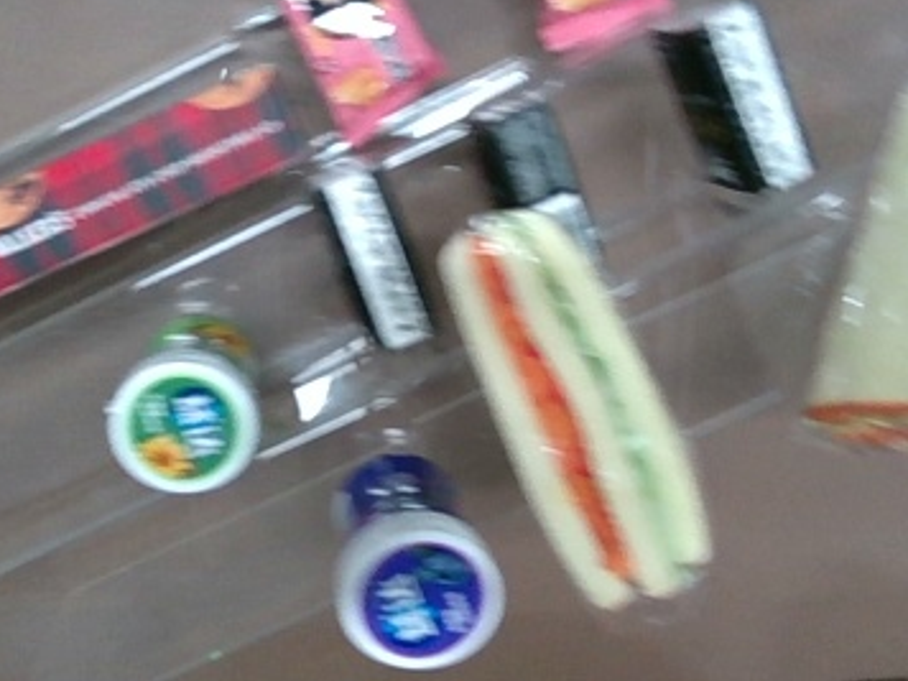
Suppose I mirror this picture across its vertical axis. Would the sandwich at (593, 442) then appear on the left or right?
left
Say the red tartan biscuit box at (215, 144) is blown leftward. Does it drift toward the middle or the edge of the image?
the edge
